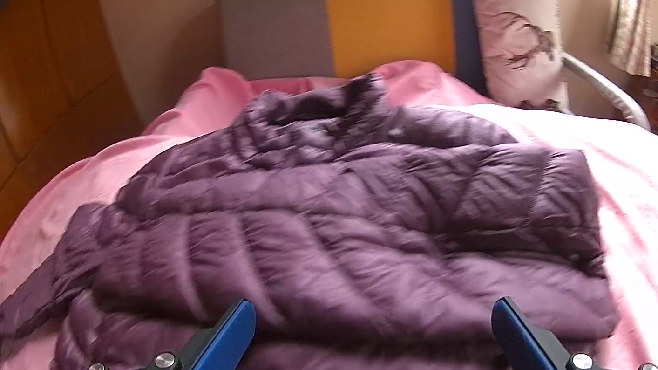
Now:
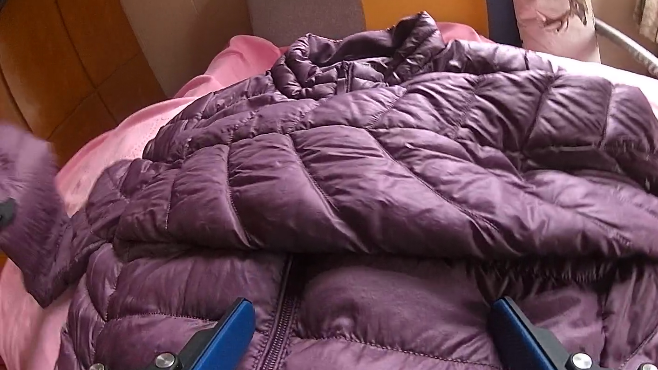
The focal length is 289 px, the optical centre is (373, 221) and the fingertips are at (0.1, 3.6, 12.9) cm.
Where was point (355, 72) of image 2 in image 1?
[303, 140]
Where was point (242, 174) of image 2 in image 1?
[197, 254]
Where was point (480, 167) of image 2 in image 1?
[398, 255]
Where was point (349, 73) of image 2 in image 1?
[299, 140]
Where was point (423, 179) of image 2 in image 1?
[344, 270]
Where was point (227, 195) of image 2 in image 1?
[186, 274]
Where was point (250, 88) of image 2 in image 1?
[210, 148]
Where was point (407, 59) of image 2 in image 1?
[352, 127]
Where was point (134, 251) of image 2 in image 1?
[112, 304]
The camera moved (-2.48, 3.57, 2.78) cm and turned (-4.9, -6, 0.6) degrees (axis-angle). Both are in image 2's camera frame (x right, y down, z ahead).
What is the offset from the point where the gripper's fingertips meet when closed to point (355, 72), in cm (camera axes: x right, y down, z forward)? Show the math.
In image 1: (303, 140)
Lens distortion: too large to triangulate
Estimated depth: about 23.9 cm
Right of the camera: about -1.7 cm
Down from the camera: about -13.6 cm
From the fingertips = (right, down, depth) - fingertips = (-1.7, -13.6, 23.9) - (0.1, 3.6, 12.9) = (-1.8, -17.2, 11.0) cm
Between the fingers? no
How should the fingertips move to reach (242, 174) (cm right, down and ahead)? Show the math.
In image 1: (197, 254)
Lens distortion: too large to triangulate
Estimated depth: about 15.2 cm
Right of the camera: about -7.5 cm
Down from the camera: about -2.7 cm
From the fingertips = (right, down, depth) - fingertips = (-7.5, -2.7, 15.2) - (0.1, 3.6, 12.9) = (-7.6, -6.3, 2.3) cm
Between the fingers? no
